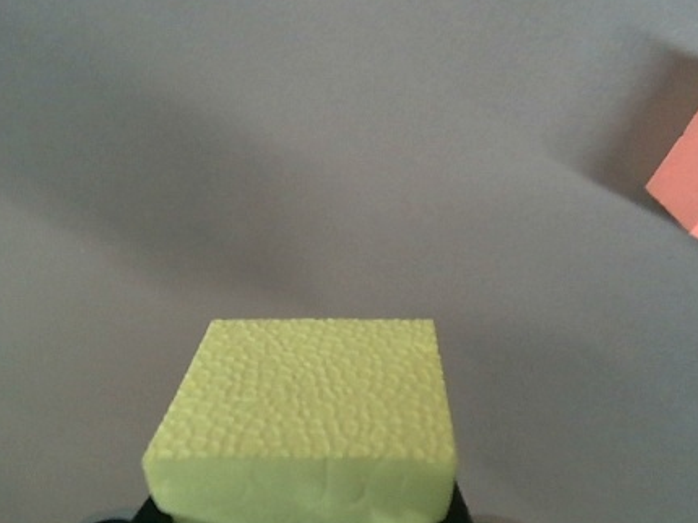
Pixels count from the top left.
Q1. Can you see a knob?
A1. no

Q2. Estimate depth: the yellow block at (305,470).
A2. approx. 11.7 cm

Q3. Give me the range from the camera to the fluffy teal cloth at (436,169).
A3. can't see any fluffy teal cloth

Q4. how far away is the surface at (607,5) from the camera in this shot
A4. approx. 25.0 cm

